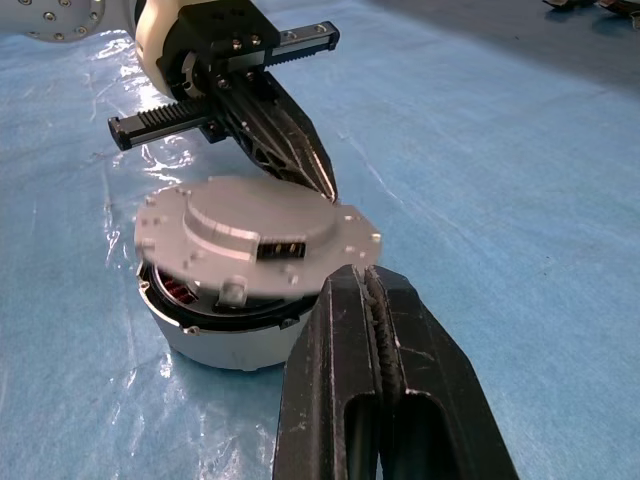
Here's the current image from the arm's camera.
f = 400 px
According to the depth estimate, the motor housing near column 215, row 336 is 14.0 cm from the camera.
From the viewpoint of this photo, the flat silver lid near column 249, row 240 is 12.7 cm away.
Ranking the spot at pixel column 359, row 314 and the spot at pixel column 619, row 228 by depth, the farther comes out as the spot at pixel column 619, row 228.
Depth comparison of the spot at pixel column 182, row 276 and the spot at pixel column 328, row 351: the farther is the spot at pixel column 182, row 276.
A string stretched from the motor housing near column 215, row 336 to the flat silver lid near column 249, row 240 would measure 3.9 cm.
